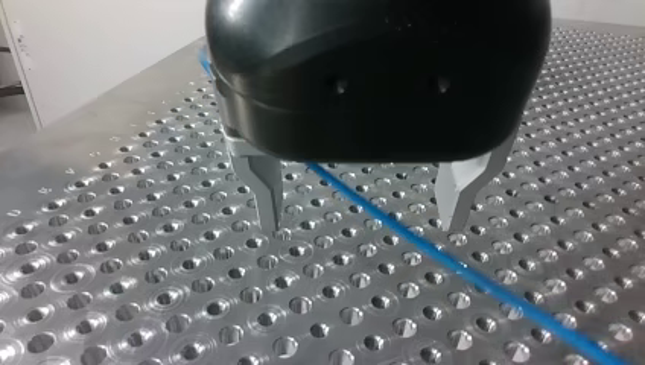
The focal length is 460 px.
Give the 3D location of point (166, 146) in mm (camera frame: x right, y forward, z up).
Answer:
(-96, 277, 30)

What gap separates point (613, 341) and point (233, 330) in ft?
0.462

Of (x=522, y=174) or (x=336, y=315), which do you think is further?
(x=522, y=174)

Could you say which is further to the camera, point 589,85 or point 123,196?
point 589,85

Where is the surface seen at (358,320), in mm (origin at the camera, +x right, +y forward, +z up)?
(12, 175, -47)

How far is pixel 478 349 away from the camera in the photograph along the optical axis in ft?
0.546

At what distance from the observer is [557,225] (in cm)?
23.2

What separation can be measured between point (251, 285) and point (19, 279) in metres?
0.091

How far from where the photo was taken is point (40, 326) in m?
0.164

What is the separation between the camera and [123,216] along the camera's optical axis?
21.9cm

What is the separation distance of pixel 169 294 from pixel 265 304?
3.8 centimetres

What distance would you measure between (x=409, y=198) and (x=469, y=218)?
3.2 cm

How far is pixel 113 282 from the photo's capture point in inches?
7.24

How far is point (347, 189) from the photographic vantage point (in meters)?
0.246

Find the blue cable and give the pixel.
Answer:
(425, 242)

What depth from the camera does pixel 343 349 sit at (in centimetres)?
16.3

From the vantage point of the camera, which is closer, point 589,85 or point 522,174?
point 522,174

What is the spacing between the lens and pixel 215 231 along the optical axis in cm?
21.4
